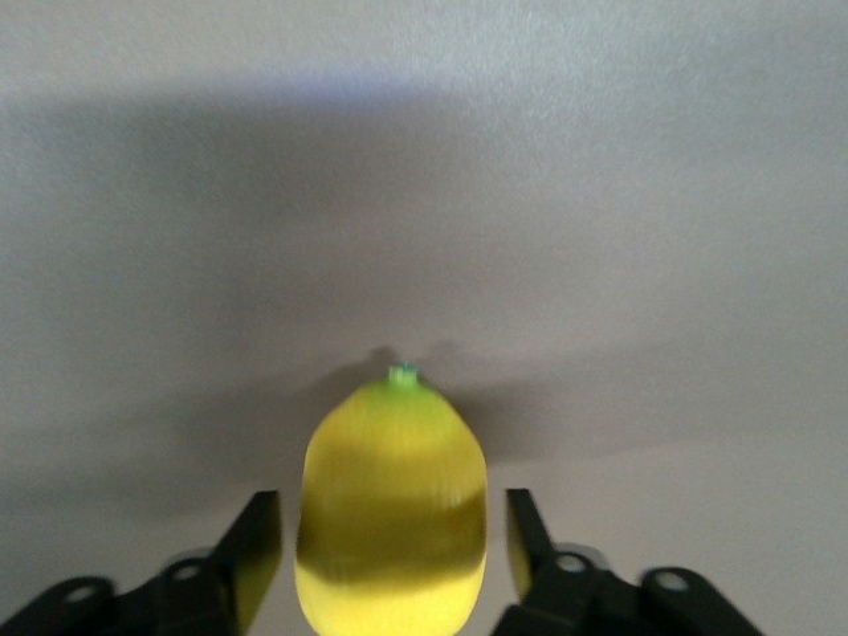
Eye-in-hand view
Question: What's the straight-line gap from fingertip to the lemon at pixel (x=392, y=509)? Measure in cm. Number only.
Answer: 3.8

